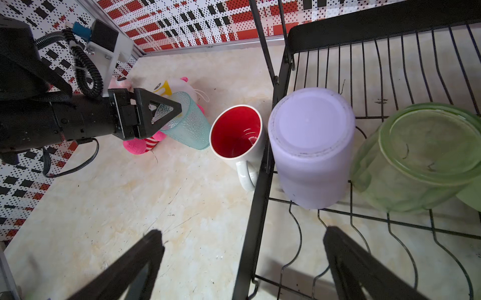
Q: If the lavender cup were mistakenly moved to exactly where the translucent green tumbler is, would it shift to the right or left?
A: Right
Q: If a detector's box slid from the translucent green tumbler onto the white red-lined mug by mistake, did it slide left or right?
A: Left
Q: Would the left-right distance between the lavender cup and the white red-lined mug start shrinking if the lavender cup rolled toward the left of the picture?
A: Yes
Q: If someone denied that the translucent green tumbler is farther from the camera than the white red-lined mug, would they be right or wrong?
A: Right
